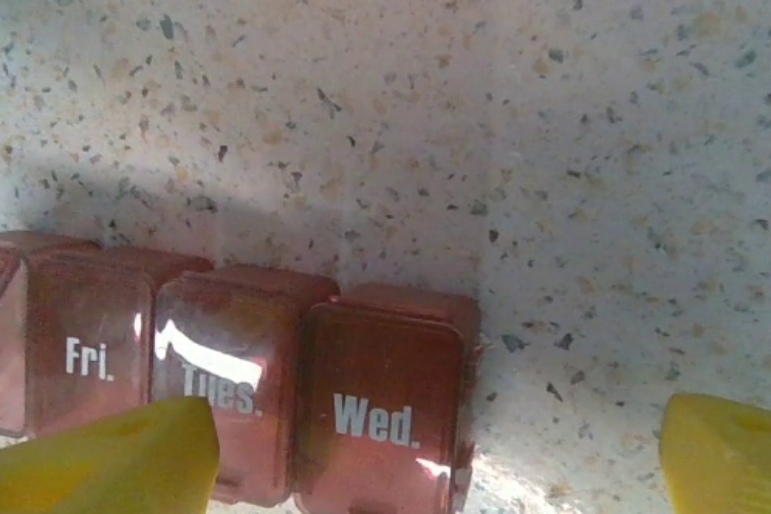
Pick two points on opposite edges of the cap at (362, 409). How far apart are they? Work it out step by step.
Real size ≈ 2.9 cm
Endpoints: (298, 404), (468, 418)
Apparent size = √((468 - 298)² + (418 - 404)²) = 171 px
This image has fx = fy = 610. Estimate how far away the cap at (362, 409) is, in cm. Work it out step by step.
Depth = focal length × real size / apparent size = 610 × 2.9 / 171 = 10.3 cm
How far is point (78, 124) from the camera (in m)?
0.14
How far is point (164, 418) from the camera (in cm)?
8.0
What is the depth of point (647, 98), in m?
0.11
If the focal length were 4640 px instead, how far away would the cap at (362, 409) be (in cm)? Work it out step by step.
Depth = focal length × real size / apparent size = 4640 × 2.9 / 171 = 78.7 cm
